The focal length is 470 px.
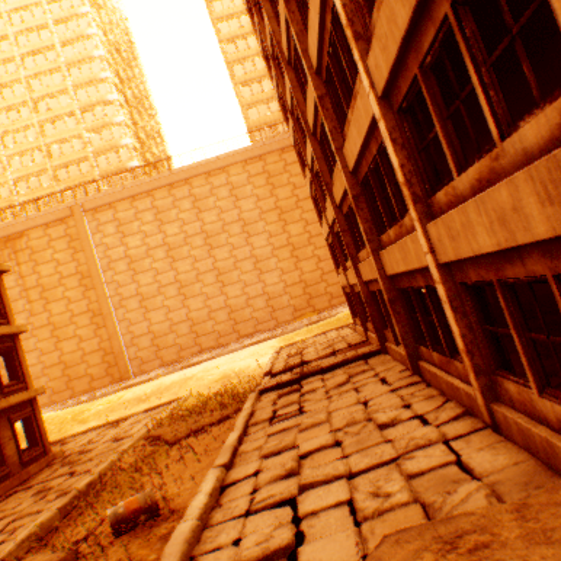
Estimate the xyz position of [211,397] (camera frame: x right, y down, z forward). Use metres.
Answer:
(-3.13, 5.42, 22.57)

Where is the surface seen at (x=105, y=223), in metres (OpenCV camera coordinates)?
(-17.64, -6.01, 48.93)

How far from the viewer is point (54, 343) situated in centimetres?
4879

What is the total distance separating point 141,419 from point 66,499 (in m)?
11.9

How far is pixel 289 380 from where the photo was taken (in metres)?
17.7

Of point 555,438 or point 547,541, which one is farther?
point 555,438

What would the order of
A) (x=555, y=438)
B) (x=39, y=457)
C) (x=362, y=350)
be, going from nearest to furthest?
(x=555, y=438), (x=362, y=350), (x=39, y=457)

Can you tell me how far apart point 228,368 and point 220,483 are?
21051mm

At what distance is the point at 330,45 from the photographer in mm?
10635

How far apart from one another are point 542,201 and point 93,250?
49368 mm

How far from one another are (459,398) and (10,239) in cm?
5096

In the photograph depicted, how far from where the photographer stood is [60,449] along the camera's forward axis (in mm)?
23624

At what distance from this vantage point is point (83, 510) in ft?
42.5

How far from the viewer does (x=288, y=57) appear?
681 inches

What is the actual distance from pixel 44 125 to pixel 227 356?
4286cm

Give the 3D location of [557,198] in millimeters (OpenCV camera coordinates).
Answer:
(2358, -700, 3724)

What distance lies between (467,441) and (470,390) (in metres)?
1.34

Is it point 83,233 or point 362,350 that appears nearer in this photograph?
point 362,350

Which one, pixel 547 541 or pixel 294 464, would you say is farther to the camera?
pixel 294 464

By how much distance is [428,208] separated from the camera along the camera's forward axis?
24.7 ft

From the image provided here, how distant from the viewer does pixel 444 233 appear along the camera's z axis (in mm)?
6789

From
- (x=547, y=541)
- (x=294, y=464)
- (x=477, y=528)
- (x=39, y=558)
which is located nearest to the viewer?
(x=547, y=541)

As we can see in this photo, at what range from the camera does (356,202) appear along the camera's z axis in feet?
41.5
